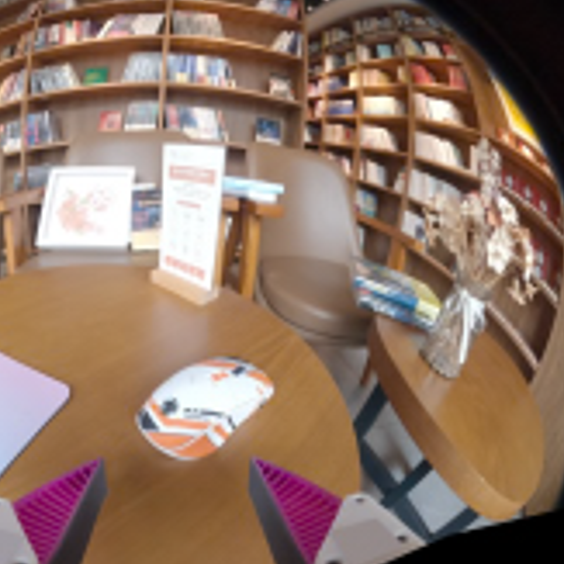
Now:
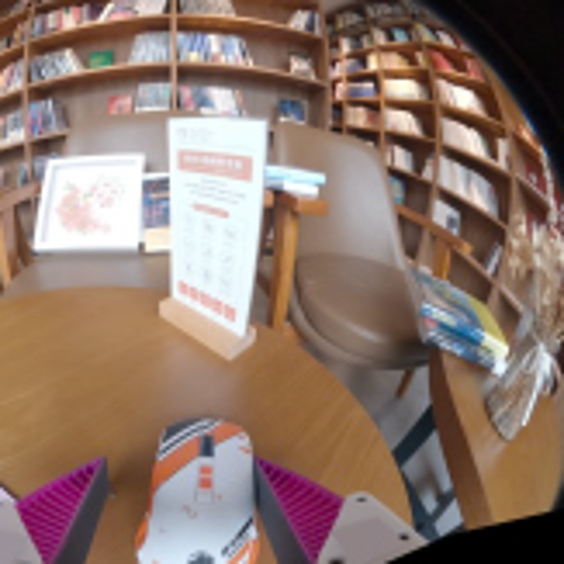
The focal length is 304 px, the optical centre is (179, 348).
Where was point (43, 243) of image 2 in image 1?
[44, 240]
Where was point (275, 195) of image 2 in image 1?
[240, 202]
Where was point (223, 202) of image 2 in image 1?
[197, 198]
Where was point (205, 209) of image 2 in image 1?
[186, 204]
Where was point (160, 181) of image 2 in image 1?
[147, 191]
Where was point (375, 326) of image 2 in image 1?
[327, 307]
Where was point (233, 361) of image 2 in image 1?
[203, 306]
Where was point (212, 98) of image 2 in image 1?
[196, 118]
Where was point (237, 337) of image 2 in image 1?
[205, 290]
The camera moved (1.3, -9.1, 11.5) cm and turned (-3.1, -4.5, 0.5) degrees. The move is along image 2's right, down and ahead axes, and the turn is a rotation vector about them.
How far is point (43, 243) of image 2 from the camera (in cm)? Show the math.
Match in image 1: (44, 240)
Lens distortion: too large to triangulate
Depth by eye ≈ 71.7 cm
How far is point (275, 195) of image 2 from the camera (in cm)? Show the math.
Match in image 1: (240, 202)
Lens distortion: too large to triangulate
Depth by eye ≈ 50.6 cm
